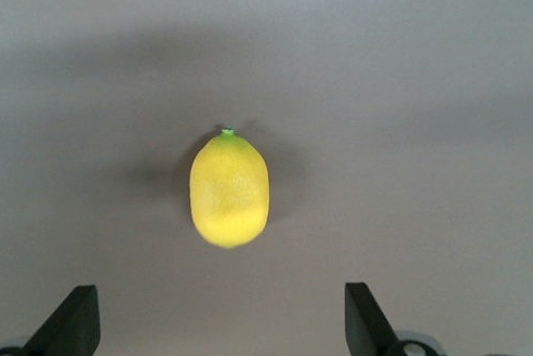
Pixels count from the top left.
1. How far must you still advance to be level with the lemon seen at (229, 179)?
~129 mm.
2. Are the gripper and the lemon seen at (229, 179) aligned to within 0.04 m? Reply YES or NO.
YES.
